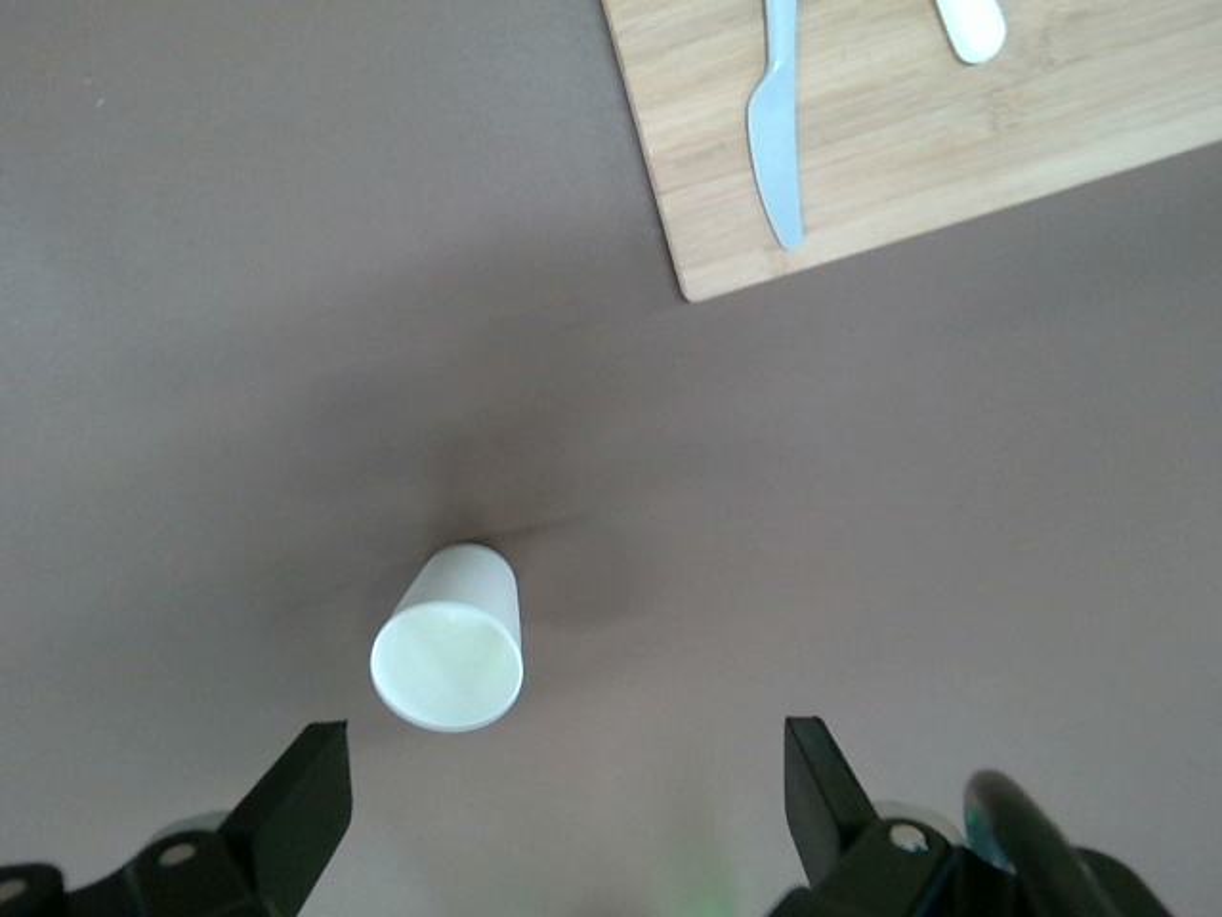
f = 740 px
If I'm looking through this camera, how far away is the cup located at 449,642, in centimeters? 39.7 centimeters
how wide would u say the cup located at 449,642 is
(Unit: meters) 0.072 meters
